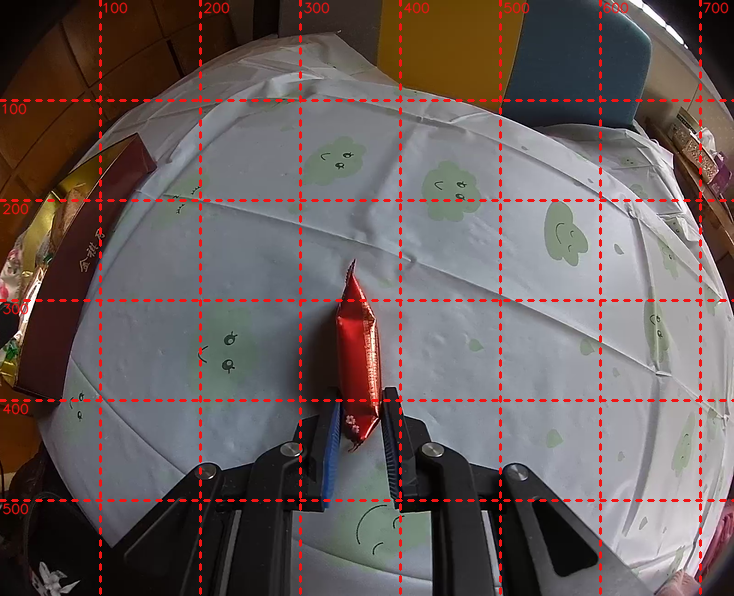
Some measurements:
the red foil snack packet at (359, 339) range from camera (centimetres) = 11
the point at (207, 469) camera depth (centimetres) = 6
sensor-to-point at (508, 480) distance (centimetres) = 6
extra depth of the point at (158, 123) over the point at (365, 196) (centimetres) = 9
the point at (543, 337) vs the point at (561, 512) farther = point at (543, 337)
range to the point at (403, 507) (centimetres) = 6
